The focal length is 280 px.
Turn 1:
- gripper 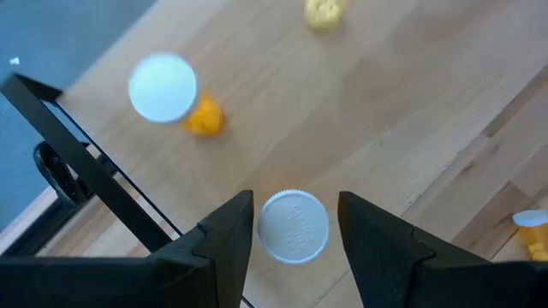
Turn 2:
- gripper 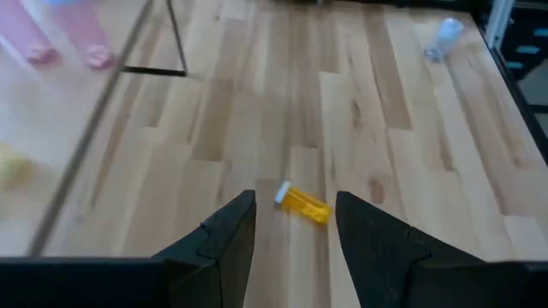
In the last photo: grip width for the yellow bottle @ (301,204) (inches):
1.0
